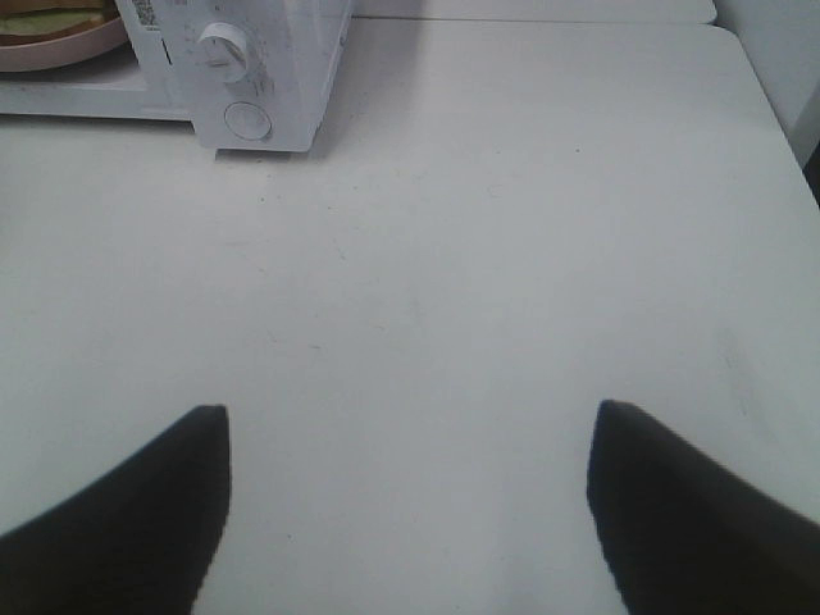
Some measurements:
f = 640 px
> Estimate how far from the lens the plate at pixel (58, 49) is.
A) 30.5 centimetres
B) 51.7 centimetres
B
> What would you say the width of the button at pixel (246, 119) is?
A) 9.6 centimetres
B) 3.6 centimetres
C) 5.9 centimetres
B
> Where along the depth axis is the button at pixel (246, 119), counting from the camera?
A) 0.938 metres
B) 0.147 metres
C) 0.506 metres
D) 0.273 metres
C
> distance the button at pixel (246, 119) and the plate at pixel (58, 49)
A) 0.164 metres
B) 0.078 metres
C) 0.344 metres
A
